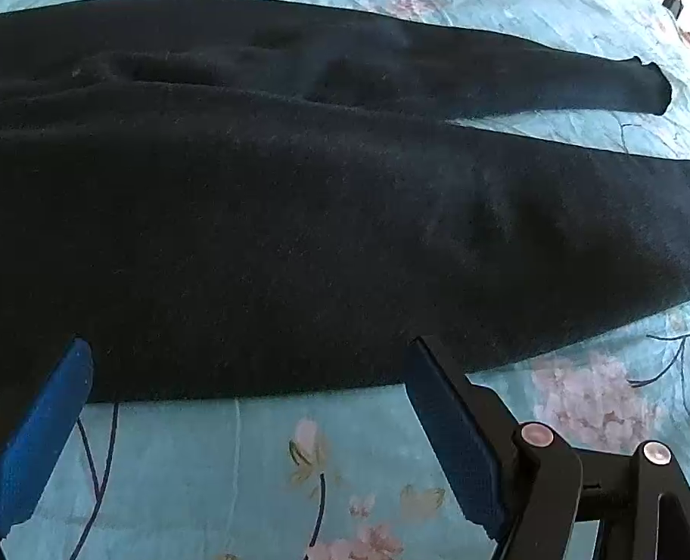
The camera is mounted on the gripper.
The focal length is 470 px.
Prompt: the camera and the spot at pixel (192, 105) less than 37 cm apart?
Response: Yes

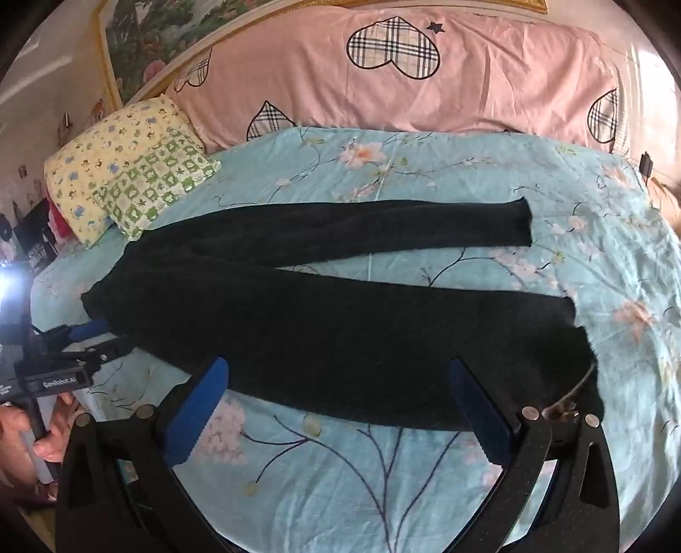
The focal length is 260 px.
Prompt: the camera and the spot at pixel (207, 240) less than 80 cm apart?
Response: Yes

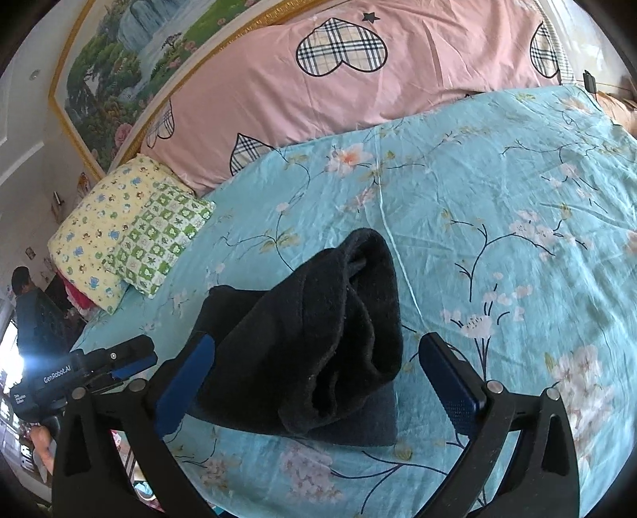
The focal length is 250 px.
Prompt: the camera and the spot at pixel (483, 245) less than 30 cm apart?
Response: Yes

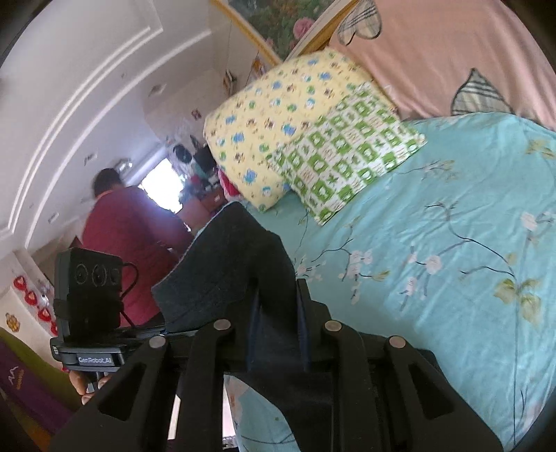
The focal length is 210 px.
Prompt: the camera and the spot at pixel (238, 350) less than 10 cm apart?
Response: Yes

